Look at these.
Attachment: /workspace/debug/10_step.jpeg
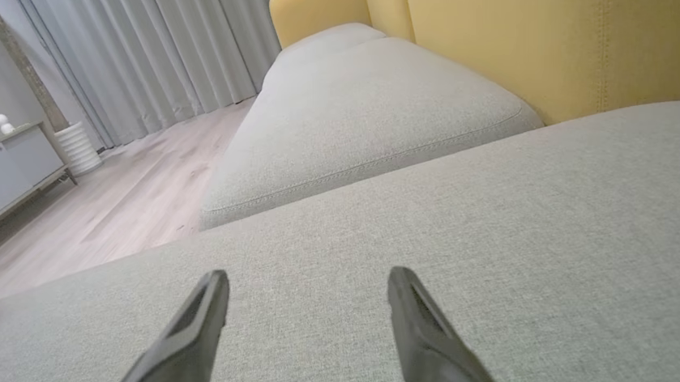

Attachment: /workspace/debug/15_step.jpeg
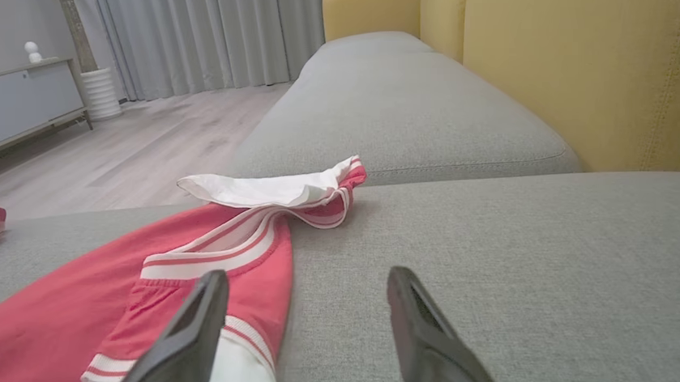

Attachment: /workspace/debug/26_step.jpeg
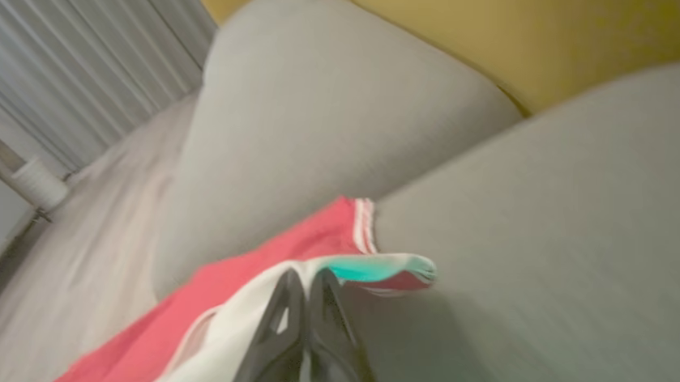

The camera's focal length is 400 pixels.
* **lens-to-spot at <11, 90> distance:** 3205 millimeters
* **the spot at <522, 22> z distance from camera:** 472 millimeters
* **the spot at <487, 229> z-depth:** 281 millimeters
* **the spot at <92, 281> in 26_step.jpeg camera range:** 1547 millimeters
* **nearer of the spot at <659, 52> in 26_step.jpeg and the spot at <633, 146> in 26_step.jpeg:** the spot at <633, 146> in 26_step.jpeg
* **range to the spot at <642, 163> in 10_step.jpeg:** 316 millimeters
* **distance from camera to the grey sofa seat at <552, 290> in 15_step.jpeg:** 244 millimeters
